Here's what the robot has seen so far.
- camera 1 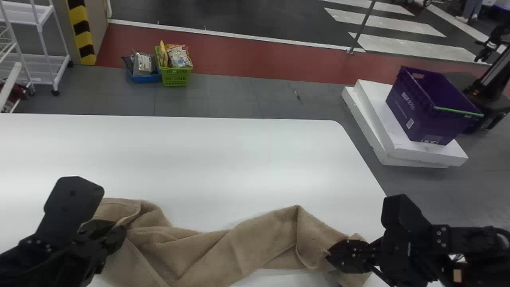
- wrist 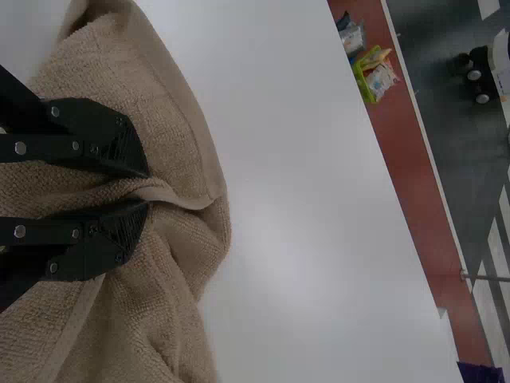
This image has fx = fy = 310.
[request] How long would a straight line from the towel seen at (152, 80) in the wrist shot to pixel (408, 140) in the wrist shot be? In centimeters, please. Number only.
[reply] 270.4
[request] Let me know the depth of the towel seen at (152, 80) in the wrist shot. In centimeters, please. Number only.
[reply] 20.2
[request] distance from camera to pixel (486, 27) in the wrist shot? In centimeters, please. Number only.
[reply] 503.8
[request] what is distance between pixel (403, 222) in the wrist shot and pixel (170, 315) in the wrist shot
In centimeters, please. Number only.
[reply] 42.8
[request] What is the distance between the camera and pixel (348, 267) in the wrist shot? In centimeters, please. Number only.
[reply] 39.0
